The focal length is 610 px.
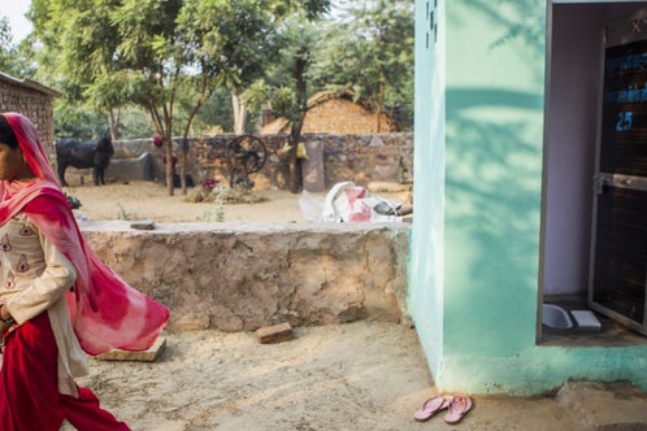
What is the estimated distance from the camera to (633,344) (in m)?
3.15

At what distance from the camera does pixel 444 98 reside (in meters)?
2.95

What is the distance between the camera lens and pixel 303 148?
15.9 metres

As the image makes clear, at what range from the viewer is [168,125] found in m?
14.2

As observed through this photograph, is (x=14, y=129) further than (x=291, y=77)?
No

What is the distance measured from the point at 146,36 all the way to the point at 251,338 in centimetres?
998

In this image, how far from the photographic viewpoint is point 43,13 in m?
16.7

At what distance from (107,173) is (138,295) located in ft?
49.9

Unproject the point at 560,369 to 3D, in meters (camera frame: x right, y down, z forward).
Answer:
(1.17, 0.77, 3.14)

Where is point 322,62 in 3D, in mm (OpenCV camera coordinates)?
(-47, -4773, 19298)

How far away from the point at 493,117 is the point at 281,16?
1312 centimetres

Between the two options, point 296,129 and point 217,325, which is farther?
point 296,129

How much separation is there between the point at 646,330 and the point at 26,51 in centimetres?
1914

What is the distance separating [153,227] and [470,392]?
231 cm

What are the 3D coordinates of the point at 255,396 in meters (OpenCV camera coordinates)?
(-0.37, 0.98, 3.27)

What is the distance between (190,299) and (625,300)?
2.65m

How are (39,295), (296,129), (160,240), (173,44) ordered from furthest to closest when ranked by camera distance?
(296,129) → (173,44) → (160,240) → (39,295)

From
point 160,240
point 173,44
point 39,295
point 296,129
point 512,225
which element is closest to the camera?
point 39,295

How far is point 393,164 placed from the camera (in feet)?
53.9

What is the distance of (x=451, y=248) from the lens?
10.0 ft

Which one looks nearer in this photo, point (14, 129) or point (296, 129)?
point (14, 129)

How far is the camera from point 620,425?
108 inches

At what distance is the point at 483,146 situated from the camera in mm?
2987
